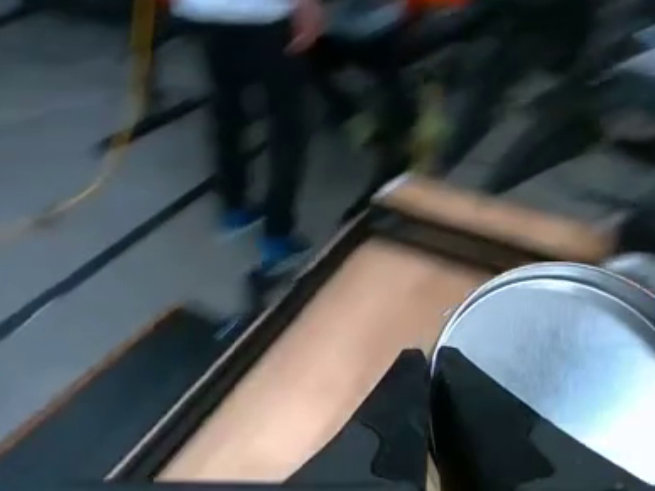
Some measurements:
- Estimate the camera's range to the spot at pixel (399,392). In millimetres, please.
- 81 millimetres
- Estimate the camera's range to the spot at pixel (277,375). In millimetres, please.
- 543 millimetres
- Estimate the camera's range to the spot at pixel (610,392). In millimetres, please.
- 119 millimetres
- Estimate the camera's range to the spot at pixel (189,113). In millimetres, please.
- 3121 millimetres
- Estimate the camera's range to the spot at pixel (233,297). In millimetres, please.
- 1876 millimetres
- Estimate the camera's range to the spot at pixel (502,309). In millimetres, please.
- 123 millimetres
